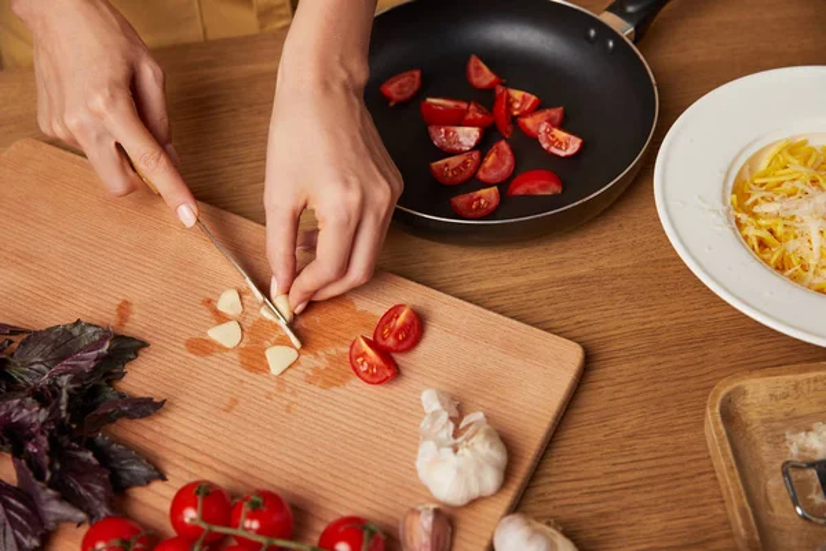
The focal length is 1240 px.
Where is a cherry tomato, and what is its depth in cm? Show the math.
Pixel: (208, 510)
Edge pixels: (172, 525), (229, 495)
Span in pixels = √((229 - 172)² + (525 - 495)²) = 64 px
Real span ≈ 3.2 cm
Distance from the camera = focal length · real span / span in pixels = 1240 · 3.2 / 64 = 62.0 cm
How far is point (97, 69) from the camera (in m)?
0.74
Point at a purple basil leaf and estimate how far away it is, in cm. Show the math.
Pixel: (119, 412)
Edge pixels: (83, 423), (161, 401)
Span in pixels = √((161 - 83)² + (423 - 401)²) = 81 px
Real span ≈ 4.4 cm
Distance from the camera = focal length · real span / span in pixels = 1240 · 4.4 / 81 = 67.4 cm
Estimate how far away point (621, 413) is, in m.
0.68
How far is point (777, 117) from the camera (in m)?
0.77
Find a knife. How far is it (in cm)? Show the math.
Pixel: (230, 259)
Edge pixels: (119, 143), (300, 347)
Span in pixels = √((300 - 119)² + (347 - 143)²) = 273 px
Real span ≈ 15.9 cm
Distance from the camera = focal length · real span / span in pixels = 1240 · 15.9 / 273 = 72.2 cm
